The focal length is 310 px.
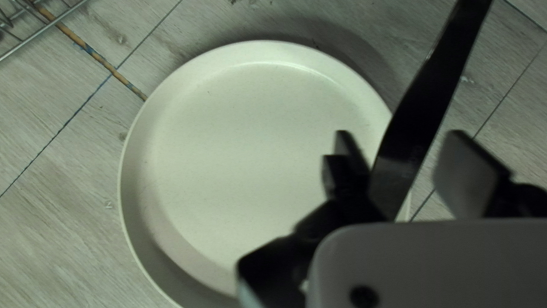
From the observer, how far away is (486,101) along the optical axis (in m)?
0.307

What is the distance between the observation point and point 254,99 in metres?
0.300

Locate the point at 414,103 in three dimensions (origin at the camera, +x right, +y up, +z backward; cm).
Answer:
(5.8, 2.1, -13.0)

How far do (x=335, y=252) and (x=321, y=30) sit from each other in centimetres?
27.9

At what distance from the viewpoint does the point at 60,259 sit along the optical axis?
282 millimetres

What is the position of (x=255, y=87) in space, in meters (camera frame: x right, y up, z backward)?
(-0.017, 0.064, -0.301)

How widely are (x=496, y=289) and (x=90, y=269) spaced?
311 millimetres

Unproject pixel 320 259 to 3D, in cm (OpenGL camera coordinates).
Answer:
(1.2, -2.6, -7.8)

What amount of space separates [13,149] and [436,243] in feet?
1.173

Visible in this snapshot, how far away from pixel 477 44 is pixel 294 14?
0.184m

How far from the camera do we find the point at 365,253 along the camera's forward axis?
0.250 ft

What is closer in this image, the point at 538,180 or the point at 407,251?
the point at 407,251

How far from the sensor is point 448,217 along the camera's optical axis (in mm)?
292

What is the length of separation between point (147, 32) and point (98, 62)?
56mm

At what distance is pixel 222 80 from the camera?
30.1 cm

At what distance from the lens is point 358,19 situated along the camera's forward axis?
1.031 feet

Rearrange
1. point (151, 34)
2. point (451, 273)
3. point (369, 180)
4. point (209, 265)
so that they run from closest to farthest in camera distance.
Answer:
1. point (451, 273)
2. point (369, 180)
3. point (209, 265)
4. point (151, 34)

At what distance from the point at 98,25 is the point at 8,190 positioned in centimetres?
17.8

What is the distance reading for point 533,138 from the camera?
304 millimetres

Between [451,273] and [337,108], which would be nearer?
[451,273]

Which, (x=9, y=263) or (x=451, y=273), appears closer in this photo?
(x=451, y=273)

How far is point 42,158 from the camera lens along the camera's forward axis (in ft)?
0.957

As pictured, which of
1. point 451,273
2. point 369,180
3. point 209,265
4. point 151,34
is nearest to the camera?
point 451,273
